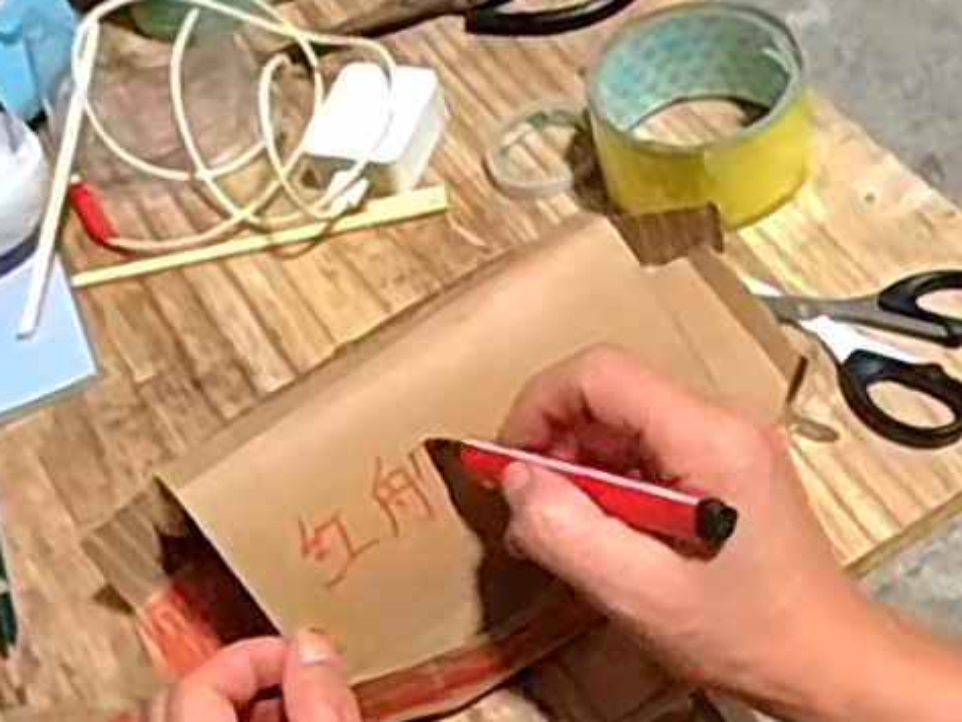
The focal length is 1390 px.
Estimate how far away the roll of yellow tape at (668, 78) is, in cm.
54.7
